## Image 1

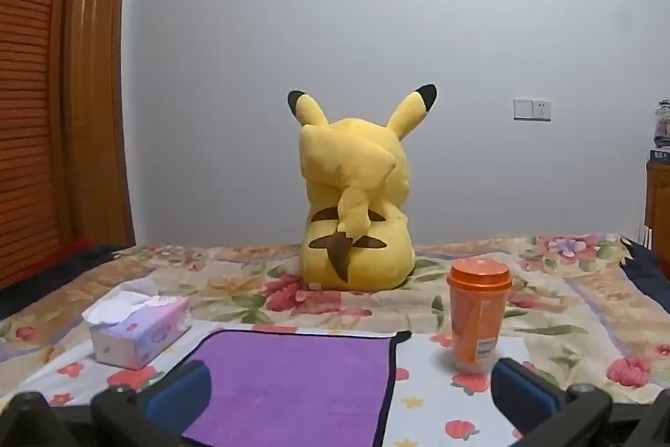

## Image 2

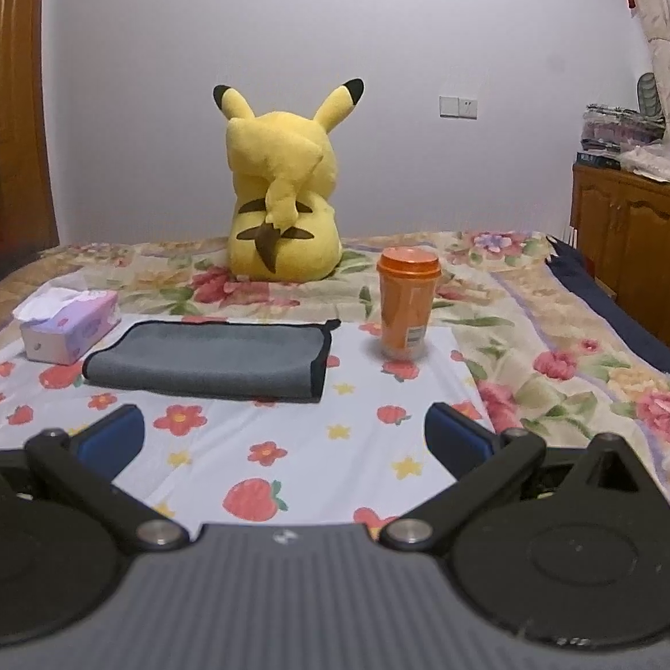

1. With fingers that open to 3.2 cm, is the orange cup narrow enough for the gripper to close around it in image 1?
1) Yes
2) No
2
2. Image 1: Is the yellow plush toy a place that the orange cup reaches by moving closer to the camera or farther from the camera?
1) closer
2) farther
2
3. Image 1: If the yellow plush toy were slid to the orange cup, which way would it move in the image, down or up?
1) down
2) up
1
